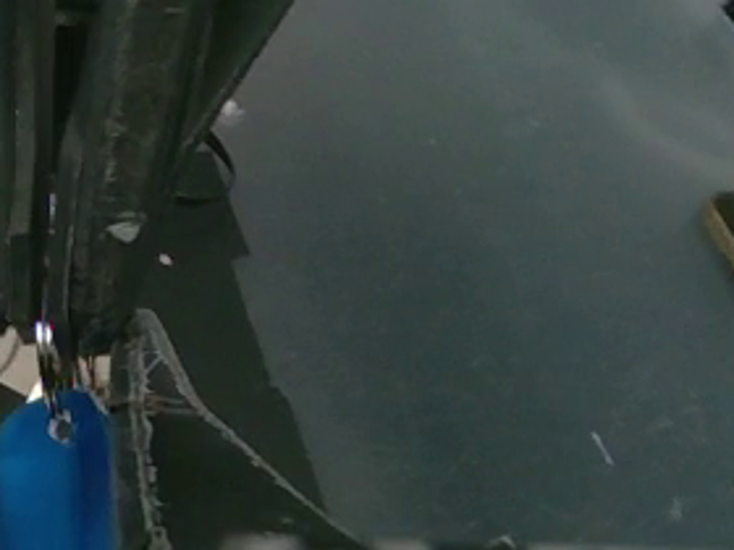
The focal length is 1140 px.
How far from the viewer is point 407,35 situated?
669 millimetres

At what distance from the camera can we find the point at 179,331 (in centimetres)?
49.5

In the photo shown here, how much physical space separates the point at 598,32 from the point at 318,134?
0.221 m

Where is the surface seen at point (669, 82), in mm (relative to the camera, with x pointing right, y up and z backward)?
(172, 115, -719)

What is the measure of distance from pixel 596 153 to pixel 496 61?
0.076 m

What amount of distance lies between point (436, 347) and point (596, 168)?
0.168 m

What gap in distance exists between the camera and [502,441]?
20.73 inches

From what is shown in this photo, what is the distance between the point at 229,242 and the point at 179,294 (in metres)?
0.042

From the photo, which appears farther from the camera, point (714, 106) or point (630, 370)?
point (714, 106)

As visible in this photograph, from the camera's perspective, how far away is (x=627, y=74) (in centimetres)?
71.1

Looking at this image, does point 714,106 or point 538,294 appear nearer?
point 538,294

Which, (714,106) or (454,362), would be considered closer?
(454,362)

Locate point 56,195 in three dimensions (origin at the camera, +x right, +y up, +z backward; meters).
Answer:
(-0.033, 0.009, -0.120)

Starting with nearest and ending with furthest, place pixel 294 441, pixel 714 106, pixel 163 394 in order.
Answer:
pixel 163 394 < pixel 294 441 < pixel 714 106

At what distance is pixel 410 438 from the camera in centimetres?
51.0

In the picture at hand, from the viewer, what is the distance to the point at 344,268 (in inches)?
21.72

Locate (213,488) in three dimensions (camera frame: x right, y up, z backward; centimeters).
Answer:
(-1.2, -1.6, -8.7)

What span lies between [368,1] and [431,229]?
166mm

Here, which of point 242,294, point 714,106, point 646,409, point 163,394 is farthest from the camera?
point 714,106

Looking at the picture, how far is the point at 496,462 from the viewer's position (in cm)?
51.9

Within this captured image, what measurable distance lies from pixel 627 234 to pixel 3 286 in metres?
0.537

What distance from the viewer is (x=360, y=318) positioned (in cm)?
53.8

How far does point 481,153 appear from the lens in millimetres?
631
